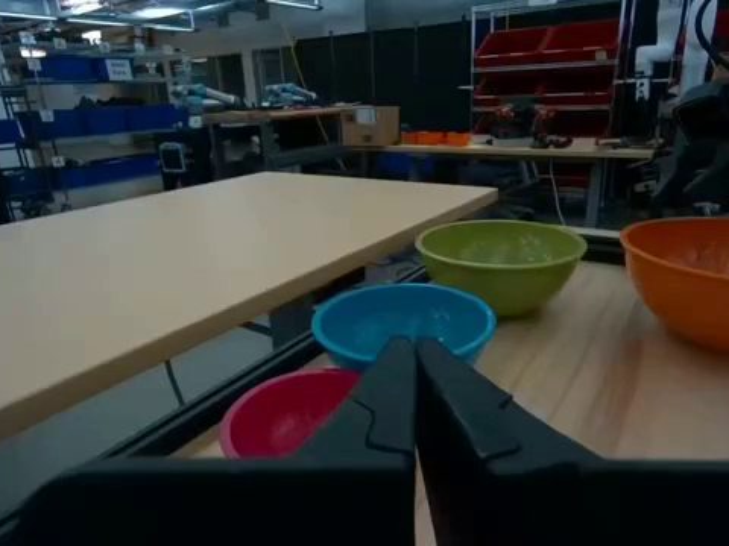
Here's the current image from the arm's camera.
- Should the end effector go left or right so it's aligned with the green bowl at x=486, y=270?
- Right.
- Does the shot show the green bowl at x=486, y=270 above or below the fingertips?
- Above.
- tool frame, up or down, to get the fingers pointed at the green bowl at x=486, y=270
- Down.
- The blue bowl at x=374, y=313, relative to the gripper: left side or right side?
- Left.
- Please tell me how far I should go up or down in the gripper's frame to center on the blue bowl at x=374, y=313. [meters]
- Down 0.138 meters.
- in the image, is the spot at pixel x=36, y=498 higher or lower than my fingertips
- Lower.
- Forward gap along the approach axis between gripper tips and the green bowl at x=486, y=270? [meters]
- 0.367 meters.
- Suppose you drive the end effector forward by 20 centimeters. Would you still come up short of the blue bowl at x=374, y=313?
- Yes.
